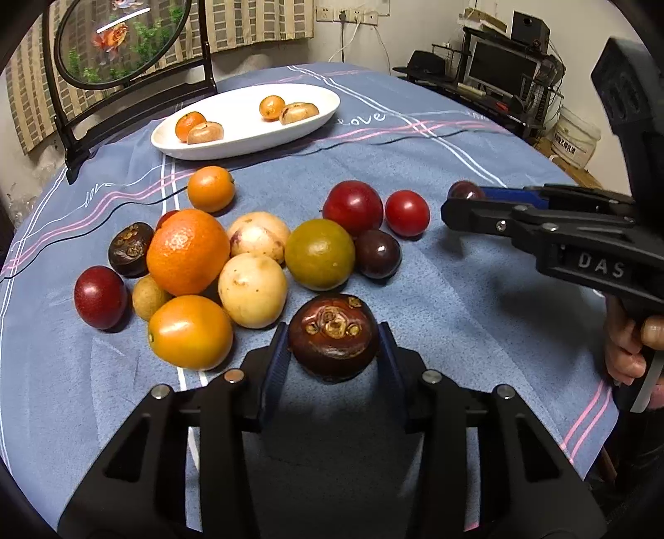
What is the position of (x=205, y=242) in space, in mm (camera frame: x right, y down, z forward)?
(-59, -9, 108)

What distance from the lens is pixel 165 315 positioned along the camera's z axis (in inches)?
3.65

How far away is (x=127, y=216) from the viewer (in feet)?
0.605

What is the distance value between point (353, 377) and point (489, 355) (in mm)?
78

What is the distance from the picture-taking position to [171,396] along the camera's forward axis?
61 mm

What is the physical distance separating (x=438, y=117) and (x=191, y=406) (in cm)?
42.5

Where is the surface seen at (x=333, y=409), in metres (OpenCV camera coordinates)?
(0.000, 0.067, 0.104)

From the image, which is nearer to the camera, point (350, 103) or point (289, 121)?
point (289, 121)

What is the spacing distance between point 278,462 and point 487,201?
15.8cm

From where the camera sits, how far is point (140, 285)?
0.119m

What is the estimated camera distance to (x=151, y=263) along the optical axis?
10.1cm

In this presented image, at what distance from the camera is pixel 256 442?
0.092 metres

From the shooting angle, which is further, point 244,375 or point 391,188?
point 391,188

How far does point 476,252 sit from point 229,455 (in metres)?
0.184

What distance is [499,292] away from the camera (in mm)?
143

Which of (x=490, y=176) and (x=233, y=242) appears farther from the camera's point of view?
(x=490, y=176)

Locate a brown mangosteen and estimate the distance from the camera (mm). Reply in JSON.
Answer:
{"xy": [334, 336], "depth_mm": 106}

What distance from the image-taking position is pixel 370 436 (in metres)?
0.094
